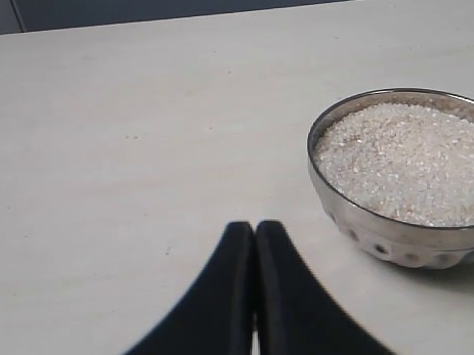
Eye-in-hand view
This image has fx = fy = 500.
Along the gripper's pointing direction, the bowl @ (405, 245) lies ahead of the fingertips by 13.1 centimeters.
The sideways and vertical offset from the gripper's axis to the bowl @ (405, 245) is 8.3 centimeters to the right and 8.3 centimeters down.
